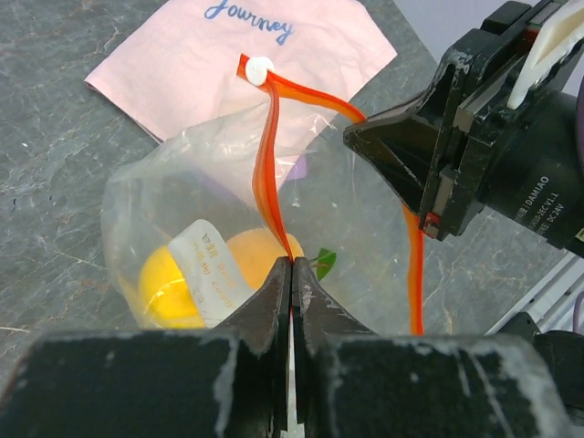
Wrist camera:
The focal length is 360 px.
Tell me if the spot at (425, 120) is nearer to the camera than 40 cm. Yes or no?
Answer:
yes
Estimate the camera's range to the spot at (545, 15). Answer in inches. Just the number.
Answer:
5.3
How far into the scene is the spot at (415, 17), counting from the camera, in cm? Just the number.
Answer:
65.7
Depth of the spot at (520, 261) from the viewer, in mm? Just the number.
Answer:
553
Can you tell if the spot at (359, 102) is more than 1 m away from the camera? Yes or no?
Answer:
no
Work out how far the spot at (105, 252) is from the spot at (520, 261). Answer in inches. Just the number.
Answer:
22.9
